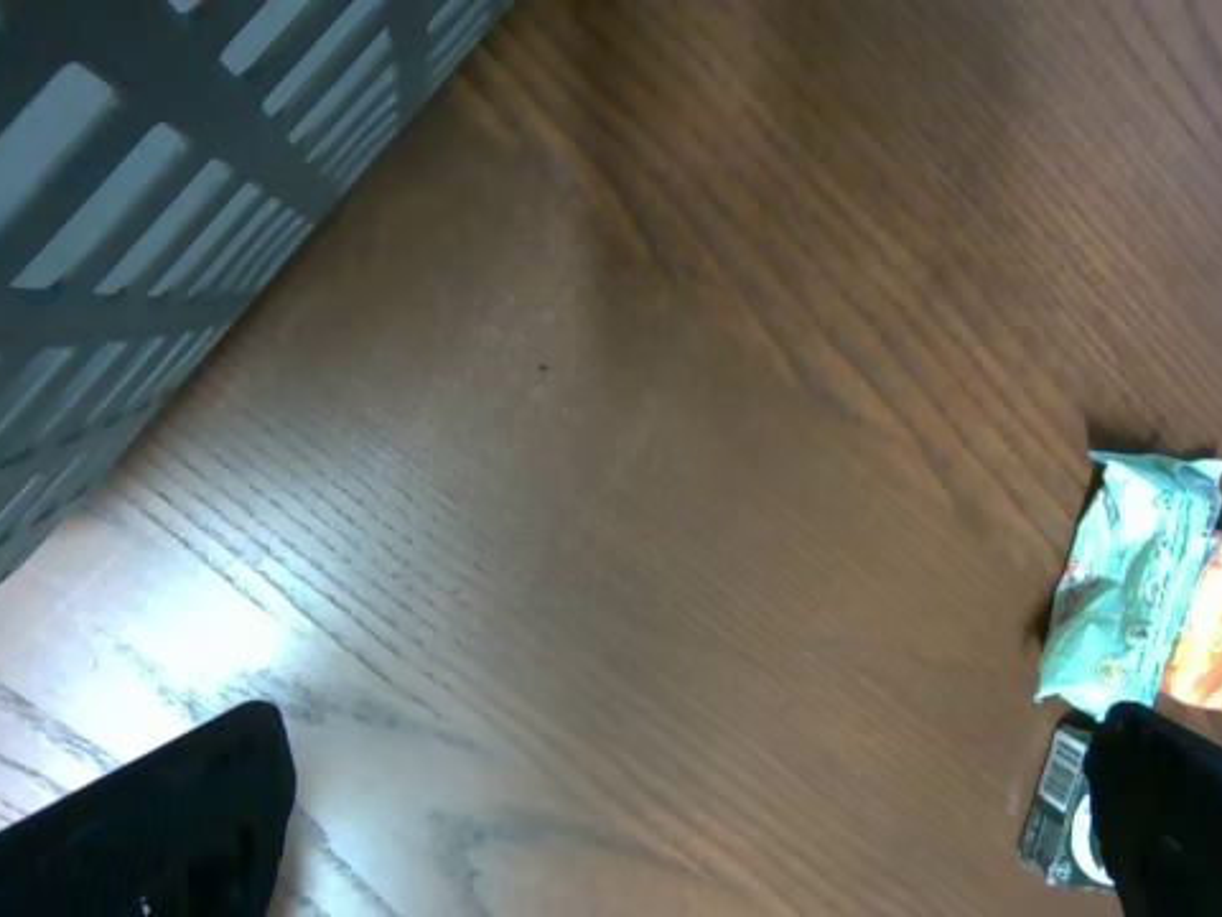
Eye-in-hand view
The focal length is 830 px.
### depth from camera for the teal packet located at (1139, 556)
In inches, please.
13.0 inches.

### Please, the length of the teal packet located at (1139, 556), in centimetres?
10.9 centimetres.

